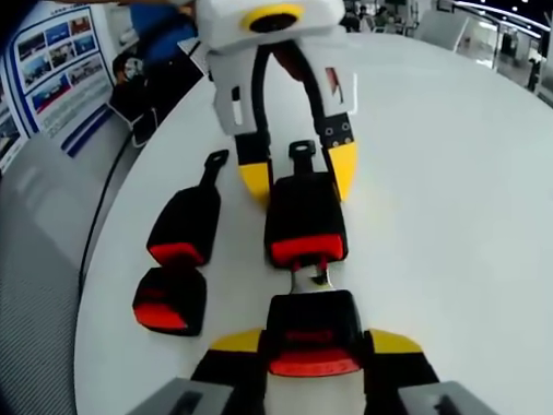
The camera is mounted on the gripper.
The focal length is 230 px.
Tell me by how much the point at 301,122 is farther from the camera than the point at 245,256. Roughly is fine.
Just about 5 inches.
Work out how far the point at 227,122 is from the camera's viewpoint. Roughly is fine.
Roughly 6 inches from the viewpoint.
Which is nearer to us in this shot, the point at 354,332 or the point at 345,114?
Closer: the point at 354,332
